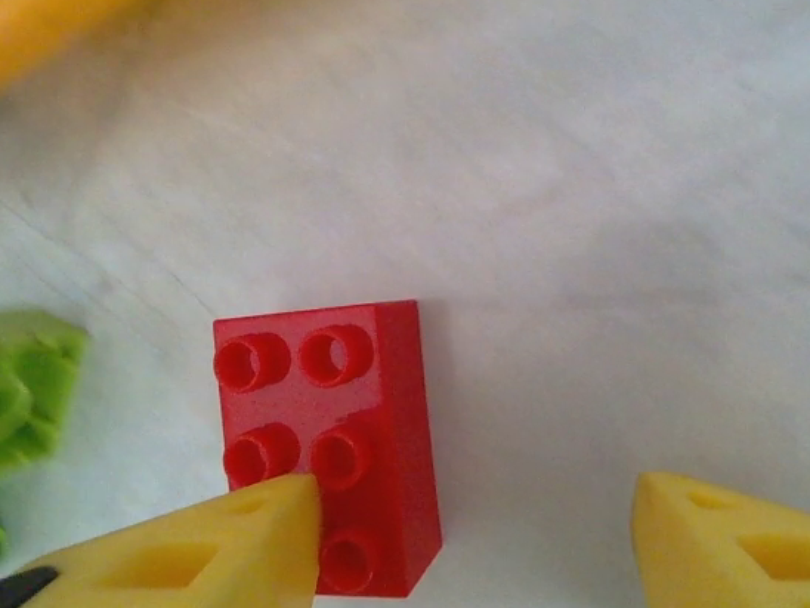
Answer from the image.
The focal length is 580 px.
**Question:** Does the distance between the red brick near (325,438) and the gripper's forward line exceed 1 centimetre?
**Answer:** yep

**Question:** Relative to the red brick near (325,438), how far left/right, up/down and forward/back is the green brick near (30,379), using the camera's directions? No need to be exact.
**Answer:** left 7 centimetres; up 0 centimetres; forward 3 centimetres

